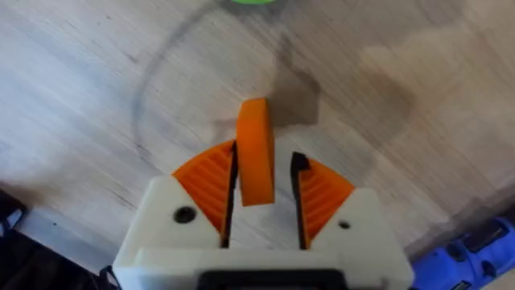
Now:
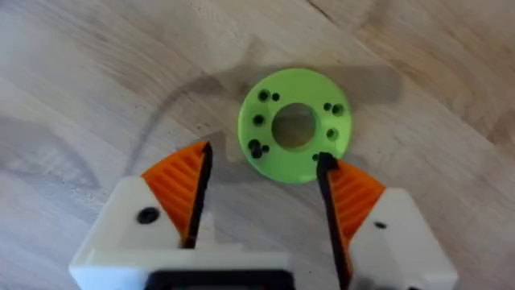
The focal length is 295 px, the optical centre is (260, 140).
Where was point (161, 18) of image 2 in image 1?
out of view
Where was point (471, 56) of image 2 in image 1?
out of view
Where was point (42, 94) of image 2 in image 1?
out of view
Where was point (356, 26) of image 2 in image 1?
out of view
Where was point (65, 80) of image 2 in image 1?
out of view
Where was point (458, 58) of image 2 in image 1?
out of view
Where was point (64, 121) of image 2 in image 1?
out of view
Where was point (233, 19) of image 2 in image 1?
out of view
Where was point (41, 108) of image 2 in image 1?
out of view
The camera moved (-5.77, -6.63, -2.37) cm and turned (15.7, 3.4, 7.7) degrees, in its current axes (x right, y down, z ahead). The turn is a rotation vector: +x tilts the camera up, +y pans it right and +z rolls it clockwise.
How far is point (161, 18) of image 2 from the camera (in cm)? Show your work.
Same point in image 1: out of view, so can't triangulate
Estimated depth: about 22.3 cm
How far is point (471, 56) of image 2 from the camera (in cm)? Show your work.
Same point in image 1: out of view, so can't triangulate
Estimated depth: about 24.2 cm
